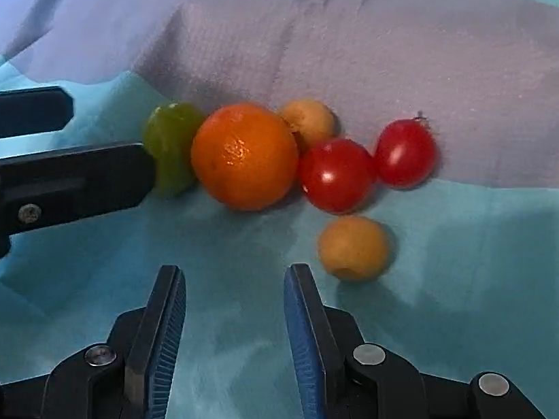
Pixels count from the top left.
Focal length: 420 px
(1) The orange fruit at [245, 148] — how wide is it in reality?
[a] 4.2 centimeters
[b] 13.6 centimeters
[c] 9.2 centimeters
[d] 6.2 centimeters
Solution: a
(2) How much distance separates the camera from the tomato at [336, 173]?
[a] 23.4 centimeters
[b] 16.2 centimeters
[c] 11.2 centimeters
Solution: b
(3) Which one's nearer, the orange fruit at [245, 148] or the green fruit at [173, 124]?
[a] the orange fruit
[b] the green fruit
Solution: a
